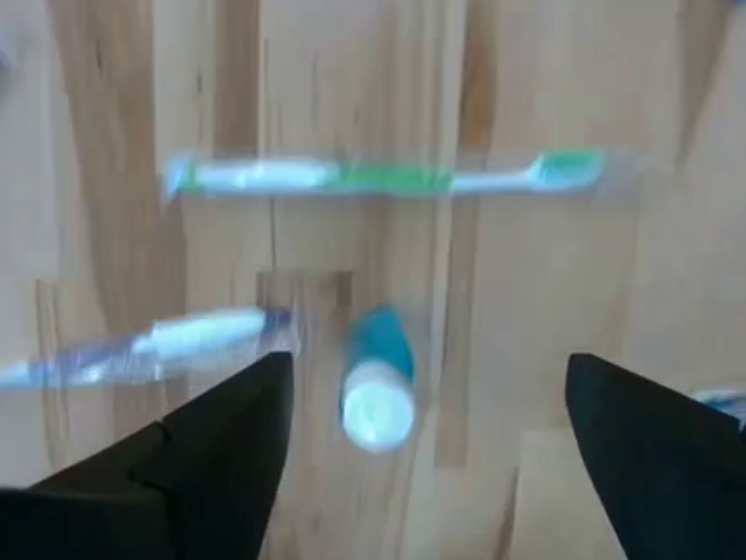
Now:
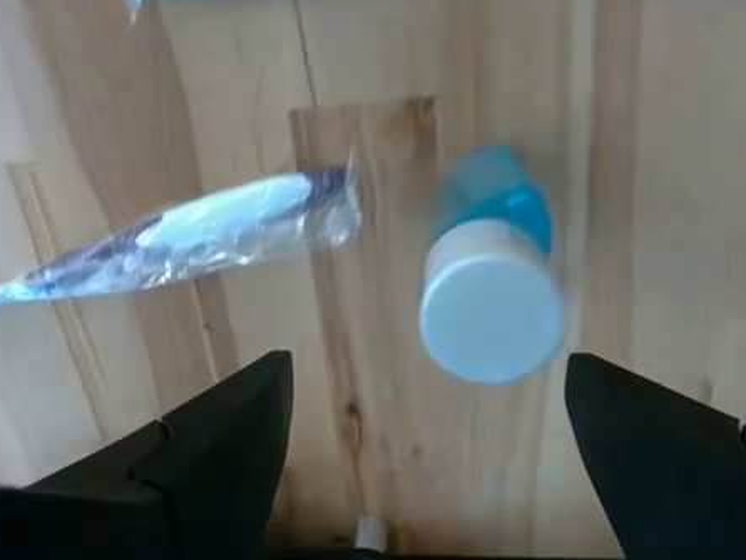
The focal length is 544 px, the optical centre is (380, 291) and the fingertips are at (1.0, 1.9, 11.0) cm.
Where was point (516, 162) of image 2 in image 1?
[400, 317]
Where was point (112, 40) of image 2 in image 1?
[143, 214]
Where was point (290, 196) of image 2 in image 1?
[250, 327]
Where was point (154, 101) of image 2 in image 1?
[164, 253]
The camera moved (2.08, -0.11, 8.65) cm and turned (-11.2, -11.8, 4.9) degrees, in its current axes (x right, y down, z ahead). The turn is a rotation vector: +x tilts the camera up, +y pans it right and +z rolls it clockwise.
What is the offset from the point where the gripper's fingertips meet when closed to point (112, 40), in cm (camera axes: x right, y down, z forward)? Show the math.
Same point in image 1: (143, 214)
Lens distortion: small
Corrected for the turn = (143, 214) rotated by (11.2, 11.8, -4.9) degrees = (250, 126)
Disparity in x = 250 - 112 = 138 px
Pixels from centre = 250 - 380 = -130 px
Depth = (focal length × move right - pixels from centre × move ahead) / disparity = (544 × 2.08 - (-130) × 8.65) / 138 = (1131.52 - (-1124.5)) / 138 = 2256.02 / 138 = 16.3 cm
Right of the camera = (x - centre x) × depth / focal length = (112 - 380) × 16.3 / 544 = -8.0 cm
Down from the camera = (y - centre y) × depth / focal length = (40 - 291) × 16.3 / 544 = -7.5 cm
Offset = (right, down, depth) - fingertips = (-8.0, -7.5, 16.3) - (1.0, 1.9, 11.0) = (-9.0, -9.4, 5.3) cm
Between the fingers? no
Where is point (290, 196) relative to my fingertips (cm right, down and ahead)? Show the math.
Same point in image 1: (250, 327)
Lens distortion: small
Corrected for the turn = (250, 327) rotated by (11.2, 11.8, -4.9) degrees = (363, 226)
Disparity in x = 363 - 290 = 73 px
Pixels from centre = 363 - 380 = -17 px
Depth = (focal length × move right - pixels from centre × move ahead) / disparity = (544 × 2.08 - (-17) × 8.65) / 73 = (1131.52 - (-147.05)) / 73 = 1278.57 / 73 = 17.5 cm
Right of the camera = (x - centre x) × depth / focal length = (290 - 380) × 17.5 / 544 = -2.9 cm
Down from the camera = (y - centre y) × depth / focal length = (196 - 291) × 17.5 / 544 = -3.1 cm
Offset = (right, down, depth) - fingertips = (-2.9, -3.1, 17.5) - (1.0, 1.9, 11.0) = (-3.9, -5.0, 6.5) cm
Between the fingers? no
